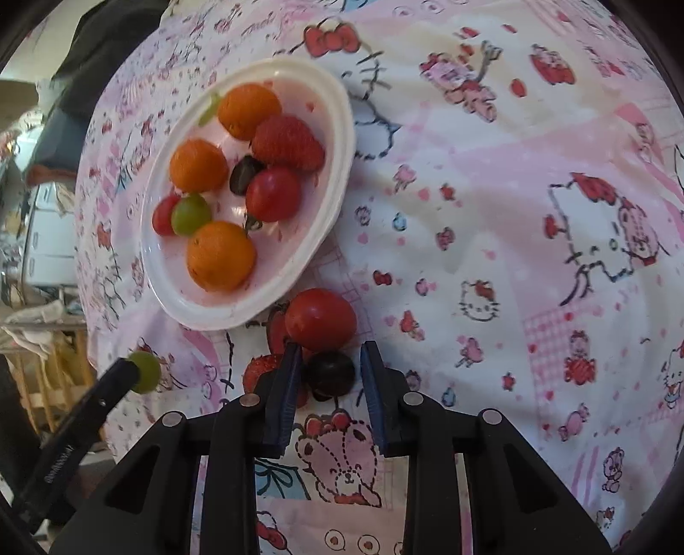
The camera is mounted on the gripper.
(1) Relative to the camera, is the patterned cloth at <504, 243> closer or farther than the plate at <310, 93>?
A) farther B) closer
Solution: B) closer
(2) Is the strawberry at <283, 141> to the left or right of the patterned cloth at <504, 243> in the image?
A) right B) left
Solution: B) left
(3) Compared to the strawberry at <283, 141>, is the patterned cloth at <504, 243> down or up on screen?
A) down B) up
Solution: A) down
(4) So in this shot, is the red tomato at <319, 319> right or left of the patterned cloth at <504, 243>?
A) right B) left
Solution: B) left
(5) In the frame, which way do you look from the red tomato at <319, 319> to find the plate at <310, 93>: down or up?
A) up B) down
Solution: A) up
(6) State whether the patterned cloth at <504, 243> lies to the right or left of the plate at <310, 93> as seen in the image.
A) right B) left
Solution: A) right
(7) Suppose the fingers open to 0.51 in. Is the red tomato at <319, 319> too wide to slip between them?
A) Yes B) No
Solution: A) Yes
